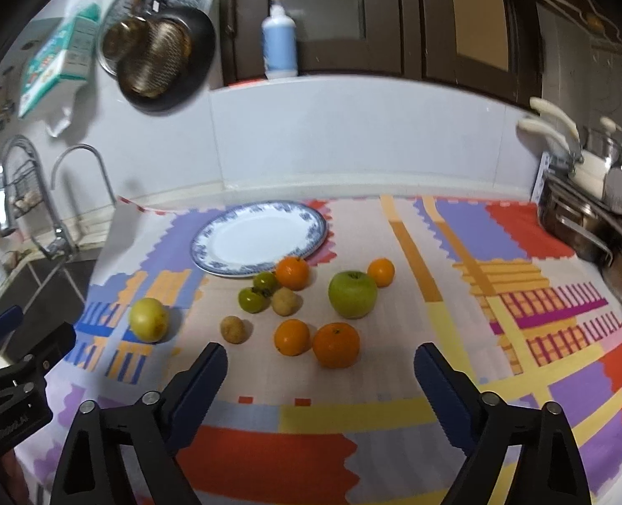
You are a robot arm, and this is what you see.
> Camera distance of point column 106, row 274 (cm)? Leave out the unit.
36
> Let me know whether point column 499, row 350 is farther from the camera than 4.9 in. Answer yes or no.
yes
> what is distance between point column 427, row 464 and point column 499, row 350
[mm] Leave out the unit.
145
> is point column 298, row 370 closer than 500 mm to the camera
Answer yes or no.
yes
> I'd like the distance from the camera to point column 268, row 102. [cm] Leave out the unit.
40
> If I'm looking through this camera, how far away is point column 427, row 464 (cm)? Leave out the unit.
13
